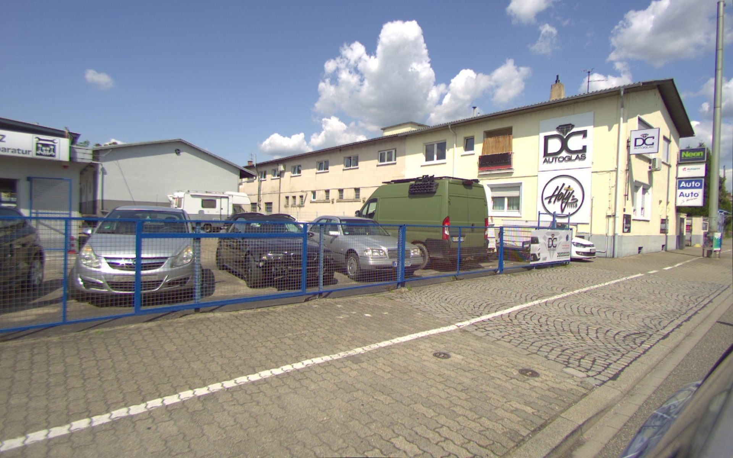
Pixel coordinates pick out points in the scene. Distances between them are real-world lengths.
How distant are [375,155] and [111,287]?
81.8 ft

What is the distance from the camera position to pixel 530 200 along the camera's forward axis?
1986 centimetres

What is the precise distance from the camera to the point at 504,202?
2158cm

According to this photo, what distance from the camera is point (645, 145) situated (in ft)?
53.4

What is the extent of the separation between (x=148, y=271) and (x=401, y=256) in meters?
4.45

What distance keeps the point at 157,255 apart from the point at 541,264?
1170 cm

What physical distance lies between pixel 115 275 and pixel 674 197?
28.3m

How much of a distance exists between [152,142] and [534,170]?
90.9ft

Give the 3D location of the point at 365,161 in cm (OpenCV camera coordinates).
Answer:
(31, -479, 2998)

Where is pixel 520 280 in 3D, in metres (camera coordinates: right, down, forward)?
(3.84, 1.31, 9.19)

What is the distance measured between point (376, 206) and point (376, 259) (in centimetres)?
421

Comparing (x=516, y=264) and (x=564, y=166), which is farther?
(x=564, y=166)

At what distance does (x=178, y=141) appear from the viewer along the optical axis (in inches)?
1237

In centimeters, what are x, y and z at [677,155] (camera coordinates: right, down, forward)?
(1911, -401, 2291)

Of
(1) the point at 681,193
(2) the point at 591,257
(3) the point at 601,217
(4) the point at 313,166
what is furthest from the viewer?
(4) the point at 313,166

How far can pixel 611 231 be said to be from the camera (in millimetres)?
17026

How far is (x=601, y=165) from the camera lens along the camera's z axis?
57.0ft

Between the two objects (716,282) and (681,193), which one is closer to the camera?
(716,282)

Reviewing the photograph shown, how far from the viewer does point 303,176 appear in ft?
121

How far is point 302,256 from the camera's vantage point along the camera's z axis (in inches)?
238

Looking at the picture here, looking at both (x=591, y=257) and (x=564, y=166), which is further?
(x=564, y=166)

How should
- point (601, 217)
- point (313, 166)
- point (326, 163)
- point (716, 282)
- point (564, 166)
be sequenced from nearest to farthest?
point (716, 282)
point (601, 217)
point (564, 166)
point (313, 166)
point (326, 163)

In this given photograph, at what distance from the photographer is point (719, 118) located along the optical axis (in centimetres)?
1849
